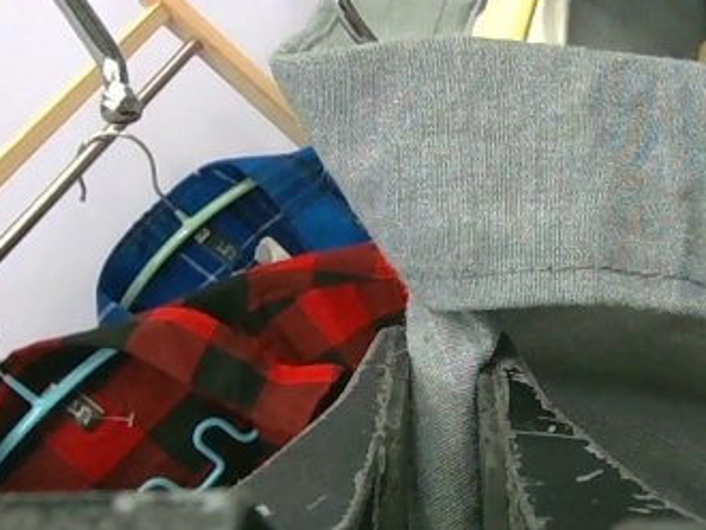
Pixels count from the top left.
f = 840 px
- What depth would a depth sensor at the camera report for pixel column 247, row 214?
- 0.586 meters
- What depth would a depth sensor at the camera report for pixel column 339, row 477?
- 0.085 meters
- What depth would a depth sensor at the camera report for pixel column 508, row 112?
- 0.121 meters
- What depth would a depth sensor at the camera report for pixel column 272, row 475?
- 0.088 meters
